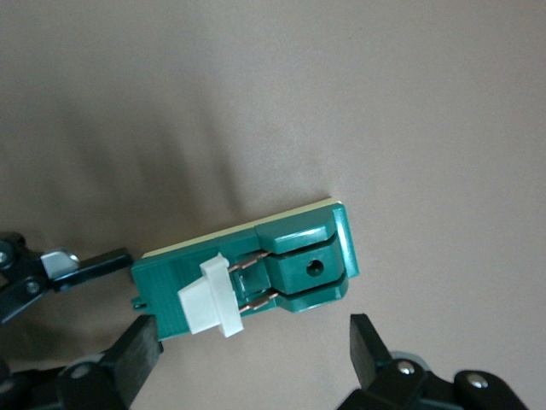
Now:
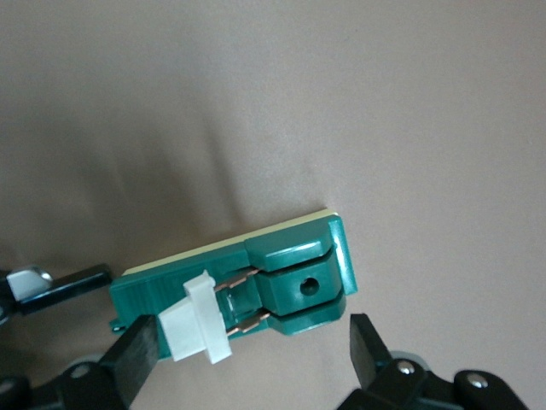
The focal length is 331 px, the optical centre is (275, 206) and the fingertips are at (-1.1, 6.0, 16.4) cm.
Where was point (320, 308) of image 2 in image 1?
[324, 288]
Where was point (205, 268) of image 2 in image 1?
[219, 251]
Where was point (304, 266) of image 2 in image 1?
[310, 249]
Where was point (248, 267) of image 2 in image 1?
[258, 251]
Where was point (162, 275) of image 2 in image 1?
[180, 257]
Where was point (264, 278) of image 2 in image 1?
[273, 261]
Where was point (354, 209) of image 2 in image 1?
[357, 198]
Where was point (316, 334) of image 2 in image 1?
[320, 314]
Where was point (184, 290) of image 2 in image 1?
[201, 270]
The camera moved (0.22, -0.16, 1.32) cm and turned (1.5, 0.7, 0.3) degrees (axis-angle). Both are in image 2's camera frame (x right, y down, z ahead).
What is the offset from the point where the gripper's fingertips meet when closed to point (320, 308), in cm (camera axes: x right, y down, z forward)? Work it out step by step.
In image 1: (324, 288)
Lens distortion: small
With the camera's turn undone = (324, 288) rotated by (-1.5, -0.7, -0.3) degrees = (321, 297)
Shift in y = 297 − 308 = -11 px
Pixels from centre = 297 − 206 = 91 px
Depth = (focal length × move down − pixels from centre × move ahead) ÷ shift = (331 × (-0.16) − 91 × 1.32) ÷ (-11) = (-52.96 − 120.12) ÷ (-11) = -173.08 ÷ (-11) = 15.7 cm
Right of the camera = (x − centre x) × depth ÷ focal length = (320 − 275) × 15.7 ÷ 331 = 2.1 cm
Down from the camera = (y − centre y) × depth ÷ focal length = (308 − 206) × 15.7 ÷ 331 = 4.8 cm
From the fingertips = (right, down, depth) − fingertips = (2.1, 4.8, 15.7) − (-1.1, 6.0, 16.4) = (3.2, -1.2, -0.7) cm
Would the fingertips close on that exact spot? maybe
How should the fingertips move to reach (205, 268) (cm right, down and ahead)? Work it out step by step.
In image 1: (219, 251)
Lens distortion: small
With the camera's turn undone = (219, 251) rotated by (-1.5, -0.7, -0.3) degrees = (215, 260)
Shift in x = 215 − 205 = 10 px
Pixels from centre = 215 − 275 = -60 px
Depth = (focal length × move right − pixels from centre × move ahead) ÷ shift = (331 × 0.22 − (-60) × 1.32) ÷ 10 = (72.82 − (-79.2)) ÷ 10 = 152.02 ÷ 10 = 15.2 cm
Right of the camera = (x − centre x) × depth ÷ focal length = (205 − 275) × 15.2 ÷ 331 = -3.2 cm
Down from the camera = (y − centre y) × depth ÷ focal length = (268 − 206) × 15.2 ÷ 331 = 2.8 cm
From the fingertips = (right, down, depth) − fingertips = (-3.2, 2.8, 15.2) − (-1.1, 6.0, 16.4) = (-2.1, -3.2, -1.2) cm
Would the fingertips close on that exact spot? no
